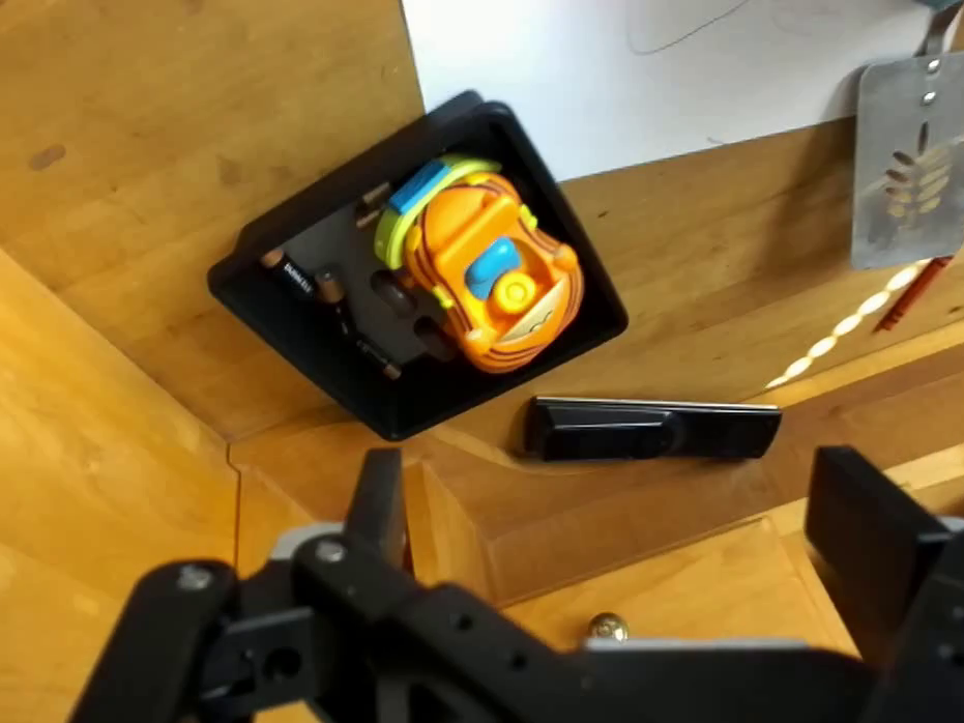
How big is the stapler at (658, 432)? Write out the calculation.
Real span: about 19.5 cm
Endpoints: (523, 429), (774, 435)
Span in the image = sqrt((774 - 523)^2 + (435 - 429)^2) = 251 px
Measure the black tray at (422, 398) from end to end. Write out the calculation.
Real span: about 17.1 cm
Endpoints: (292, 365), (565, 198)
Span in the image = sqrt((565 - 292)^2 + (365 - 198)^2) = 320 px
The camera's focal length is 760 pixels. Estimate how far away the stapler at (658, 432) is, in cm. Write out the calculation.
Distance = focal length * real span / span in the image = 760 * 19.5 / 251 = 59.0 cm
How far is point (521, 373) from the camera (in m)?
0.46
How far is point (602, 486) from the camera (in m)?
0.63
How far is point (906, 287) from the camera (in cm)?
53.9
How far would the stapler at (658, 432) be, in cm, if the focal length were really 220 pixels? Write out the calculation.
Distance = focal length * real span / span in the image = 220 * 19.5 / 251 = 17.1 cm
